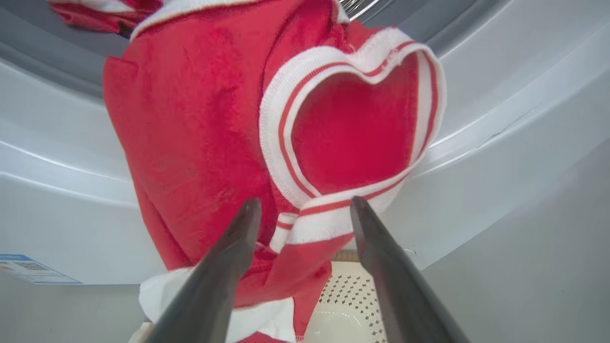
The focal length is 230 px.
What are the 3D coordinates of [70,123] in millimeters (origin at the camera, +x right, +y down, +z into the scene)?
(-161, -43, 150)

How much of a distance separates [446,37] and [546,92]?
0.261ft

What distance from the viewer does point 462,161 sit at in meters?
0.19

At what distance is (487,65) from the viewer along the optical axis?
0.14m

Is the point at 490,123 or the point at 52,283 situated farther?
the point at 52,283

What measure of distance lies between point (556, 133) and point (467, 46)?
11.1 centimetres

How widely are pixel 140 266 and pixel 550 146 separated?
465 millimetres

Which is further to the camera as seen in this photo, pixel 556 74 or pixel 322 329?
pixel 322 329

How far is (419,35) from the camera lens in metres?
0.13

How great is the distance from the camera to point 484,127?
163 mm

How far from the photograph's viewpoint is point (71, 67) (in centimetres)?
13.6

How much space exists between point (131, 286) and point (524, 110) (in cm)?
53.0

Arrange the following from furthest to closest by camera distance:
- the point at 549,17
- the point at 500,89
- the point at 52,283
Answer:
the point at 52,283 → the point at 500,89 → the point at 549,17

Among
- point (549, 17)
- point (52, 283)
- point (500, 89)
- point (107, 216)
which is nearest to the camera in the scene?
point (549, 17)

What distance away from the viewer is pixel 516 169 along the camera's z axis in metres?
0.20

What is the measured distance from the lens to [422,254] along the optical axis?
333 millimetres

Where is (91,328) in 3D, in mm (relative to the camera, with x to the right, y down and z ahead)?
(-318, 212, 325)

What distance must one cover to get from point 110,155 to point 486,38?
267 mm

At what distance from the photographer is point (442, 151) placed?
6.97 inches

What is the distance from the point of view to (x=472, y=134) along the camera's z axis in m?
0.17

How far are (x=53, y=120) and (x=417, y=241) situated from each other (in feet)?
1.23

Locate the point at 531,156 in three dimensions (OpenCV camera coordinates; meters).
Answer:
(0.189, -0.025, 0.187)

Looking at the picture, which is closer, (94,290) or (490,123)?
(490,123)
